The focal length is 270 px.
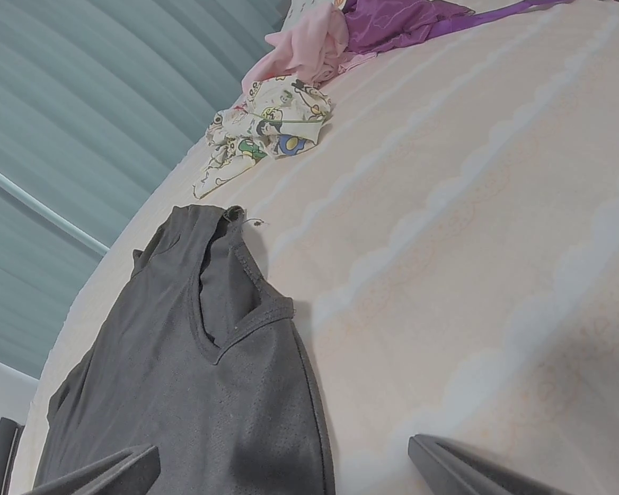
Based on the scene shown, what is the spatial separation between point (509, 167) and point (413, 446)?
0.136 m

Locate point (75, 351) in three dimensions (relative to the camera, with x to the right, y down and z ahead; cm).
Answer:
(-55.4, 22.1, 47.6)

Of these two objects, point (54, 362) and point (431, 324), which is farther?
point (54, 362)

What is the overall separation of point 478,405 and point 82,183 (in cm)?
184.2

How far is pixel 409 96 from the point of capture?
24.1cm

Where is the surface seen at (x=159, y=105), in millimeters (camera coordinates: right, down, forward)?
(-766, -797, 1303)

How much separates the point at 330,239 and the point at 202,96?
5.164 feet

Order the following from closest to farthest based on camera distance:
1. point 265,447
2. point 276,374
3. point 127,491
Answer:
point 127,491, point 265,447, point 276,374

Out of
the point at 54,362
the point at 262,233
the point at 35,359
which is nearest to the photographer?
the point at 262,233

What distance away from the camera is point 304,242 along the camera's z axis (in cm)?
18.7

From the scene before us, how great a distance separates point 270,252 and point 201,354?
0.295 ft

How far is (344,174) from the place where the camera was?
21.3cm

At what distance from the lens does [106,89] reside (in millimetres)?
1145

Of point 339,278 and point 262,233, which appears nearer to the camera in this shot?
point 339,278

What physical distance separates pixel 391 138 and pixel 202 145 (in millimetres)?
884

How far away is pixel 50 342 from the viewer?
150.0 centimetres

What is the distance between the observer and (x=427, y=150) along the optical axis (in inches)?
6.86

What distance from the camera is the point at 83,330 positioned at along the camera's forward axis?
536mm

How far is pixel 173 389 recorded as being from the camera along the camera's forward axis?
163 millimetres

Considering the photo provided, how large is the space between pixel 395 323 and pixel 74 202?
184.4 cm

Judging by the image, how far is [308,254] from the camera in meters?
0.177

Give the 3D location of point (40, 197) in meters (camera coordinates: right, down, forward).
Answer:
(-1.524, -0.390, 1.170)

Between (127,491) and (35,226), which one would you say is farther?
(35,226)
